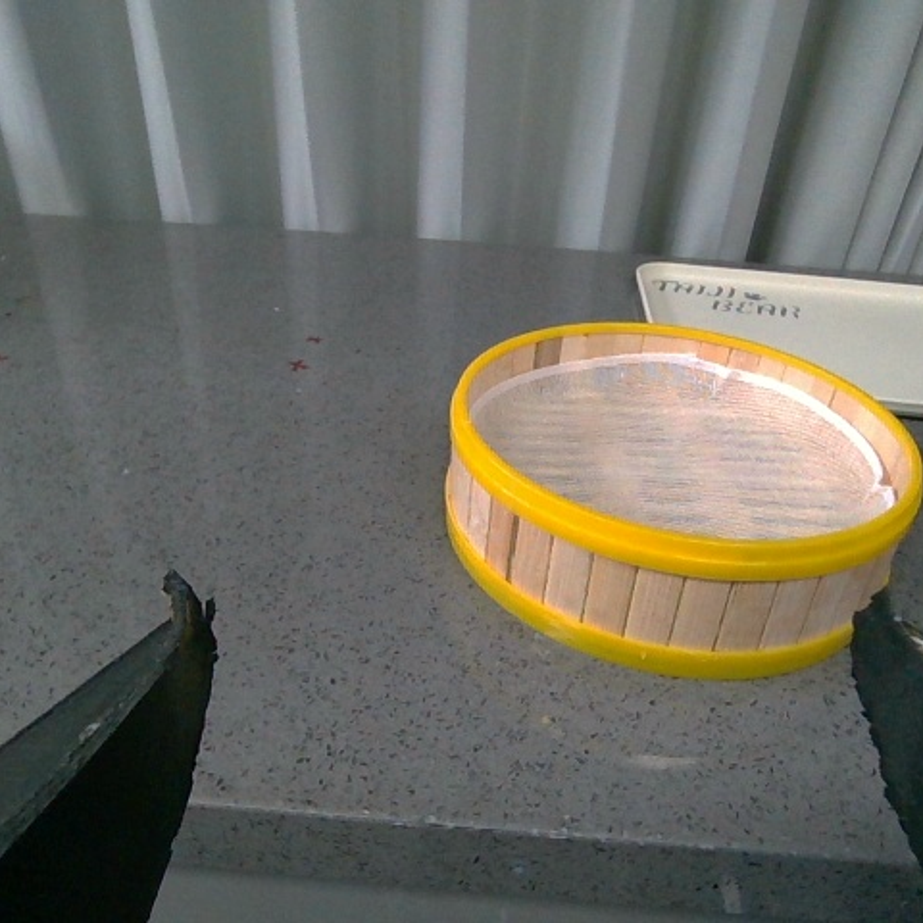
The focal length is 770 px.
> Lateral offset, tool tip to the basket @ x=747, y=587?
Right 0.100 meters.
> In gripper-forward terms, how far away is the basket from the tips?
~0.149 meters.
